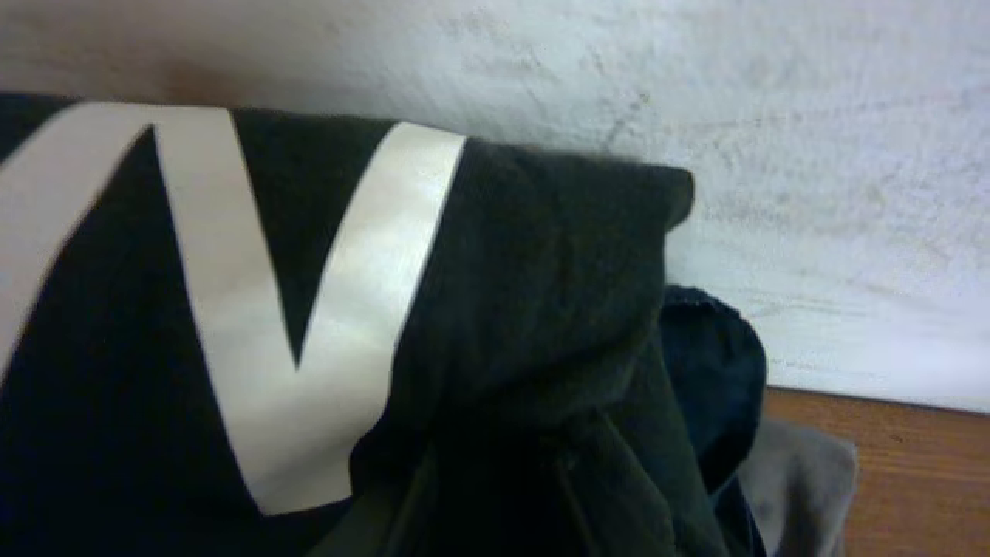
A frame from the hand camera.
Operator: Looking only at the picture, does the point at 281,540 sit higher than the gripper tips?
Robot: nope
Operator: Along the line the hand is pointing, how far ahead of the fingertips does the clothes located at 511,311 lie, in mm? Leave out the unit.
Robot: 8
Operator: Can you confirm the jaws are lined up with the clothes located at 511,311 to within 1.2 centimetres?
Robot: nope
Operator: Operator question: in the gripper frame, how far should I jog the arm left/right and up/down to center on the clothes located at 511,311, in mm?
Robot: 4 to the right / 27 up
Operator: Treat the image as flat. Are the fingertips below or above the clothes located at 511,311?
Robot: below
